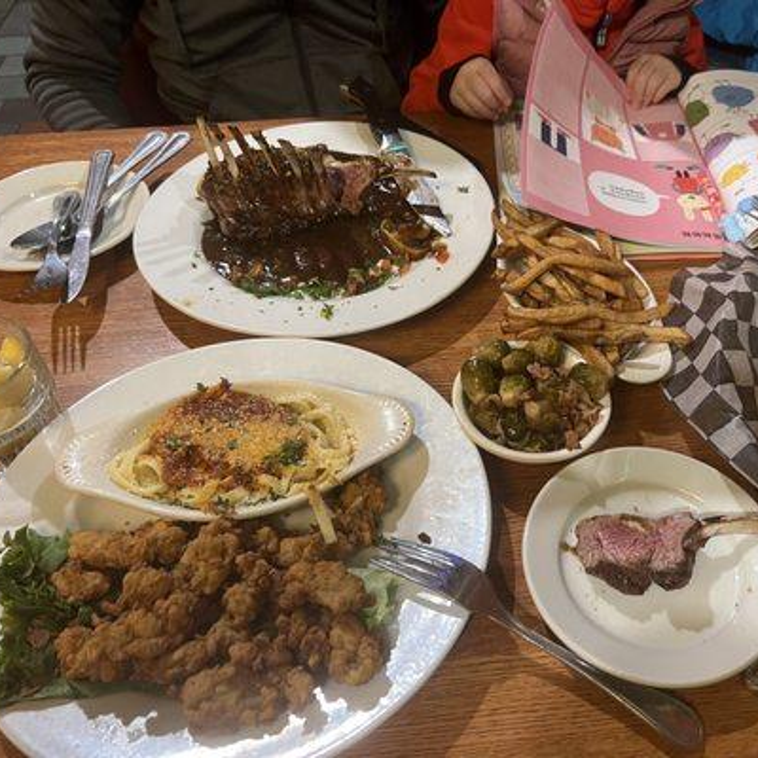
### Range to the white oval plate located at (304, 315)? In inches, please. Round it. Spell it out.
twenty-six inches

### The fork located at (487, 603) length? In inches, please. Round it. Spell it out.
eight inches

### Let me check the distance from the white oval plate located at (304, 315) to the fork located at (487, 603). In inches, please. Round it. Spell it out.
eleven inches

